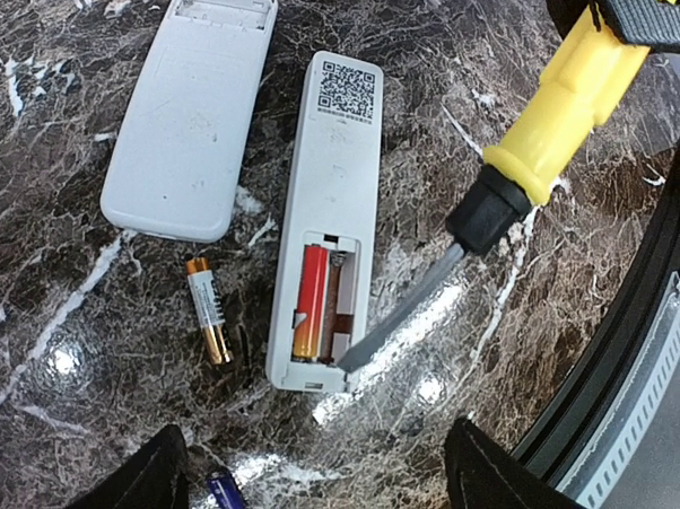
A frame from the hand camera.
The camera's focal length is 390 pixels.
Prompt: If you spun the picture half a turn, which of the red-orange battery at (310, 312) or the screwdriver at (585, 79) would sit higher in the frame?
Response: the red-orange battery

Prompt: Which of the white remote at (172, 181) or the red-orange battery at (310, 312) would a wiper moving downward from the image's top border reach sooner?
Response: the white remote

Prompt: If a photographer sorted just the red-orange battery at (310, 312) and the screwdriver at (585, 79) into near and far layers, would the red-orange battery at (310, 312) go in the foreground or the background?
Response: the background

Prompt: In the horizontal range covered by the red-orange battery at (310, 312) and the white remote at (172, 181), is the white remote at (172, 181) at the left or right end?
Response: left

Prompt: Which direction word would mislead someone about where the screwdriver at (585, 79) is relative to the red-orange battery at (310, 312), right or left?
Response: left

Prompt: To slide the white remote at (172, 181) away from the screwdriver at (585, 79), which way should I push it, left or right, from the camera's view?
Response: left

